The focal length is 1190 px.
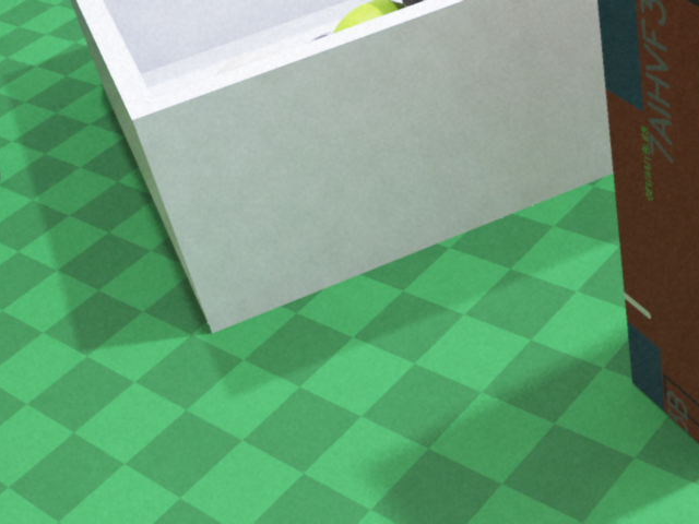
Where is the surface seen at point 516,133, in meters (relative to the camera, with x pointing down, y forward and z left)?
(-0.062, 0.567, -0.080)

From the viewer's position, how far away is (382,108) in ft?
1.752

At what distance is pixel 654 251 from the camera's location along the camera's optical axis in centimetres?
41.7

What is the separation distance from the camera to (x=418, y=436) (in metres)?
0.485

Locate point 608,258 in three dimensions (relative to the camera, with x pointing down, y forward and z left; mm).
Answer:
(-2, 548, -120)

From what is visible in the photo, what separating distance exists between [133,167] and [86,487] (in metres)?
0.254

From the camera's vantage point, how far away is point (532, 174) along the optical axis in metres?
0.583

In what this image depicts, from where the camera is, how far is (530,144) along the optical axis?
0.573 meters

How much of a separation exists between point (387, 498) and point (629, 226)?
14.1 cm

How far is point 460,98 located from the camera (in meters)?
0.546

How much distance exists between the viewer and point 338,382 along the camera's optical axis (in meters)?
0.521

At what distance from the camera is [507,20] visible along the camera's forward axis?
0.532 m

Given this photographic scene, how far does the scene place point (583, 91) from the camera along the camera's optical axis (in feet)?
1.861

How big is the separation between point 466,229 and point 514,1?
0.117m

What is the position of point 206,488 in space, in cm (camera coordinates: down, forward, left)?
(9.3, 48.7, 5.8)

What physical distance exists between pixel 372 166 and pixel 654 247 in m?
0.169

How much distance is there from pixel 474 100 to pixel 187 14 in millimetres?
302

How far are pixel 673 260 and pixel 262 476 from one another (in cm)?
18.9
